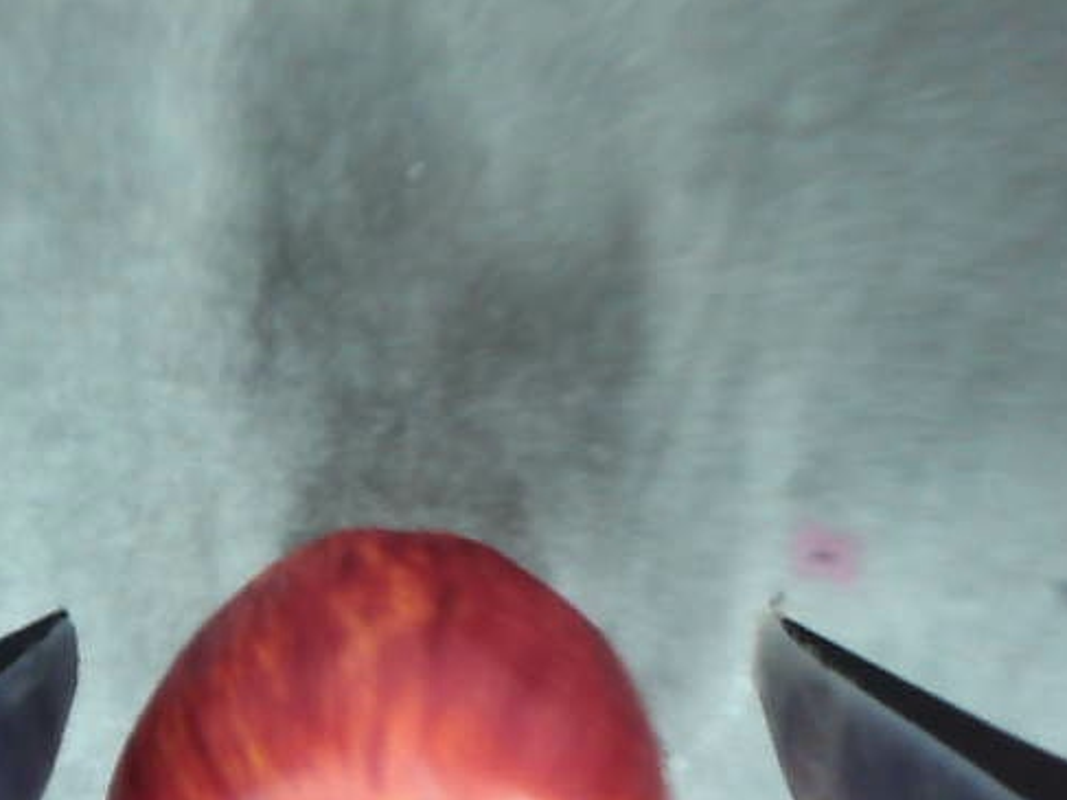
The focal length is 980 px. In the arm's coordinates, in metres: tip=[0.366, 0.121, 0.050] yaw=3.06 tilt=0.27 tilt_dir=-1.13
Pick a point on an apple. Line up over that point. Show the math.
Apple: at (386, 768)
Going straight down, the gripper lands at: (428, 639)
Error right in the image ≈ 0.000 m
Error up in the image ≈ -0.004 m
Image right, in the arm's axes = (cos(yaw), sin(yaw)) = (cos(3.06), sin(3.06)) = (-0.997, 0.082)
Image up, in the arm's axes = (-sin(yaw), cos(yaw)) = (-0.082, -0.997)
Move = error right × image right + error up × image up = 0.000 × (-0.997, 0.082) + (-0.004) × (-0.082, -0.997) = (0.000, 0.004) m
Target = tip + move = (0.366, 0.121) + (0.000, 0.004) = (0.366, 0.125) m
Length of the move = √(0.000² + 0.004²) = 0.004 m
Lined up before moving (within 0.02 m)? 0.004 < 0.02, so yes
